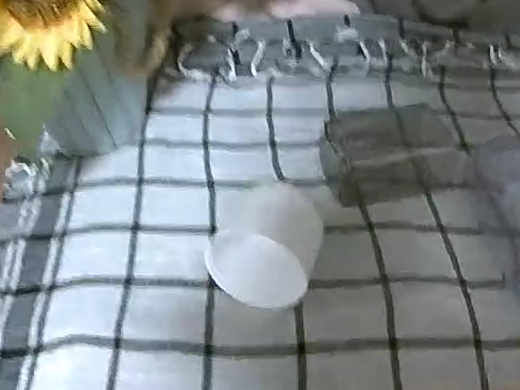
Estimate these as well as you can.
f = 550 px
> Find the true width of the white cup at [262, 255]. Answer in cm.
Somewhere near 6.3 centimeters.
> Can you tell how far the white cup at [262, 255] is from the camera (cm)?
Estimated at 34.2 centimeters.
